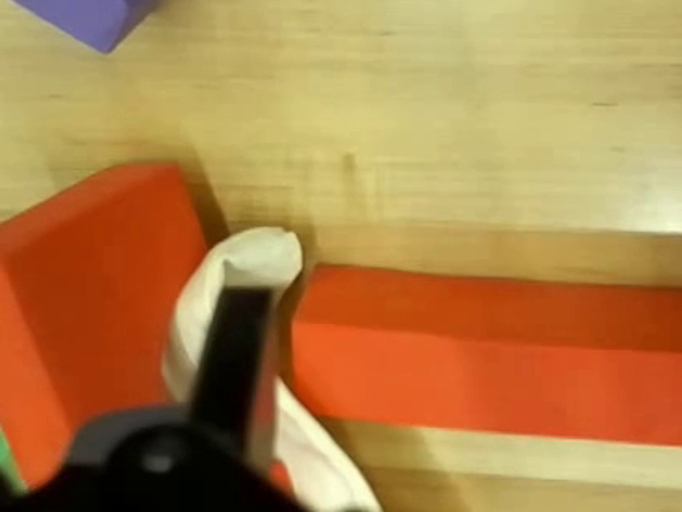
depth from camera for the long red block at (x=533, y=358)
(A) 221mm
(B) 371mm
B
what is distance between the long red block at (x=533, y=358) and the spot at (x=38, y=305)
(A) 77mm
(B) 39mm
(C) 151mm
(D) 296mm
C
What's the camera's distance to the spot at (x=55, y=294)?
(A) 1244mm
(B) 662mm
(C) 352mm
C
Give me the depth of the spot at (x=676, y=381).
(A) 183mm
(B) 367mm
B
